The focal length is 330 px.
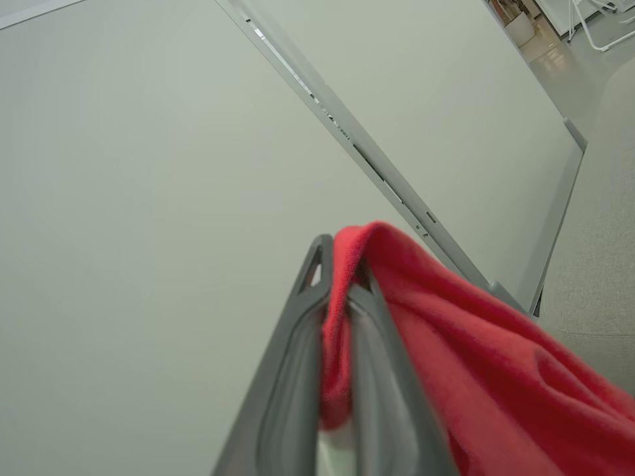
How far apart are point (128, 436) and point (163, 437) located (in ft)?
0.145

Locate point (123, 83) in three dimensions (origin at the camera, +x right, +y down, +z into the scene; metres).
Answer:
(-0.308, -0.246, 0.500)

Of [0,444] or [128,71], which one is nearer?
[0,444]

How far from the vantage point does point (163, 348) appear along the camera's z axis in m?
0.463

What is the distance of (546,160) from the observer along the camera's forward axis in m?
1.098

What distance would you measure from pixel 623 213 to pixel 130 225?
784mm

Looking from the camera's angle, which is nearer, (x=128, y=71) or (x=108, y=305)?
(x=108, y=305)

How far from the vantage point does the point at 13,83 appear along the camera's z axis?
0.429 m

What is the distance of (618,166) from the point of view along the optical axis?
23.72 inches

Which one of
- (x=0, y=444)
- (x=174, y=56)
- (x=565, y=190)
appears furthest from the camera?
(x=565, y=190)

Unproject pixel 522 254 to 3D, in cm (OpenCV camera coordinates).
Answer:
(60.2, 4.9, 91.8)

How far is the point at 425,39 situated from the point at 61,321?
1079 millimetres

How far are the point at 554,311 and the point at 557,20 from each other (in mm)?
3982

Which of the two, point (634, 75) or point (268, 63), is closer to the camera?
point (268, 63)

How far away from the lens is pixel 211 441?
0.470 meters

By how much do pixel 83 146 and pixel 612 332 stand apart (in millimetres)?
784

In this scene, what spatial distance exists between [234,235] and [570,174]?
126.7cm

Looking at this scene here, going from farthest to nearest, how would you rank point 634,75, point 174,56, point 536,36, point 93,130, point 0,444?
point 536,36
point 634,75
point 174,56
point 93,130
point 0,444

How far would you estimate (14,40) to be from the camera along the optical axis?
1.401 feet

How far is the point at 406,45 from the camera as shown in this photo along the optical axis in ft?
2.847

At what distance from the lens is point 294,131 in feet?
2.116

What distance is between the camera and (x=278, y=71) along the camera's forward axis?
646mm

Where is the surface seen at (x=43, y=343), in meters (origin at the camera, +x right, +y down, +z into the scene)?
(-0.340, 0.132, 0.396)
